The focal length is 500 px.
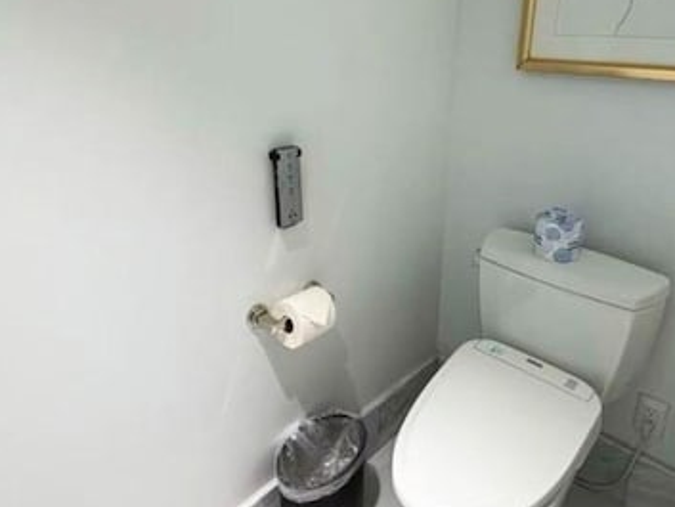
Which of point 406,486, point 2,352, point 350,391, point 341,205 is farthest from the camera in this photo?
point 350,391

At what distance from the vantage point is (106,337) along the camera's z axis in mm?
946

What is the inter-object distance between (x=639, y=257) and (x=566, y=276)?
0.76 ft

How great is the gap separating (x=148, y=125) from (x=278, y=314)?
48 centimetres

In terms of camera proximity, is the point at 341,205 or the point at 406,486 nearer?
the point at 406,486

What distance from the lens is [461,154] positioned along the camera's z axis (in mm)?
1450

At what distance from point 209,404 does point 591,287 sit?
879 millimetres

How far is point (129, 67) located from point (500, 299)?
976 mm

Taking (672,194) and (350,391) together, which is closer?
(672,194)

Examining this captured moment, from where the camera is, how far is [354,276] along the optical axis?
1344 millimetres

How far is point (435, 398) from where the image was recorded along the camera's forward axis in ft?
3.83

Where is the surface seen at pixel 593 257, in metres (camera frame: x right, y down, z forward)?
(0.64, 0.00, 1.19)

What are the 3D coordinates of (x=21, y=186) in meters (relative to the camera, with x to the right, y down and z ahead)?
(-0.45, -0.10, 0.77)

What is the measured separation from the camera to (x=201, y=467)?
3.94 feet

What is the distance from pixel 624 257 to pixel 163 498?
119 cm

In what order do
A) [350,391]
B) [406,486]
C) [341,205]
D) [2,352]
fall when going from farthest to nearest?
[350,391], [341,205], [406,486], [2,352]

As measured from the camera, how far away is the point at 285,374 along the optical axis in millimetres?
1288

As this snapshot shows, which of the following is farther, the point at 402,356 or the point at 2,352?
the point at 402,356

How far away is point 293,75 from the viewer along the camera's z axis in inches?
39.3

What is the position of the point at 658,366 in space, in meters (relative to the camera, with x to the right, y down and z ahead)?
(0.84, 0.29, 1.26)

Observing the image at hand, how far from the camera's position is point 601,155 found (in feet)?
3.83

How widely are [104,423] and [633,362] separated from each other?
1123mm

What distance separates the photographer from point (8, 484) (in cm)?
93
